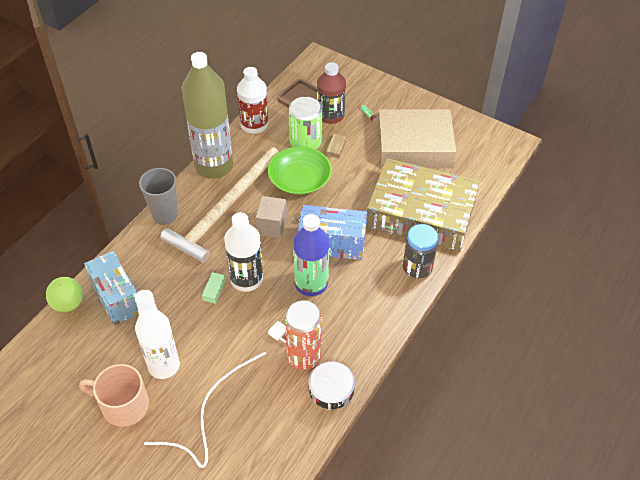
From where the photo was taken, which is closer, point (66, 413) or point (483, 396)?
point (66, 413)

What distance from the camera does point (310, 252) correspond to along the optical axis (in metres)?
1.559

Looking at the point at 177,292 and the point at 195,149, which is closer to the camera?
the point at 177,292

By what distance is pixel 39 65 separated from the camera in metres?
2.606

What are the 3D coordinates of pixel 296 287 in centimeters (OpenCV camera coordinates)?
(-4.7, 9.6, 167.9)

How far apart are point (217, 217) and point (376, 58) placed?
1819 mm

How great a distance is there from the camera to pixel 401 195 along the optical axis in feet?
5.744

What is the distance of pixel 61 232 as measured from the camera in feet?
9.303

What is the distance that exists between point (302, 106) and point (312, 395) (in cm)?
67.2

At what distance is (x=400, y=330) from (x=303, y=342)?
23.5 centimetres

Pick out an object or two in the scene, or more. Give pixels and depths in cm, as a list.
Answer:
- bottle (243, 254): 157.9 cm
- bowl (299, 170): 187.5 cm

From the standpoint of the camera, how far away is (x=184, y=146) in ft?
10.125

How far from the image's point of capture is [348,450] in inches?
93.02

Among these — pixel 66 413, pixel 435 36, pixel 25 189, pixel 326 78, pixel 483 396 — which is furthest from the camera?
pixel 435 36

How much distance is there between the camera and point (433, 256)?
5.420 ft

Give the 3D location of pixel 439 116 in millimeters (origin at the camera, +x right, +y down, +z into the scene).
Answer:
(275, -284, 1910)

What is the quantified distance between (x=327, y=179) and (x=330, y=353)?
1.375 feet

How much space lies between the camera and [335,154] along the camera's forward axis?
1.895 metres
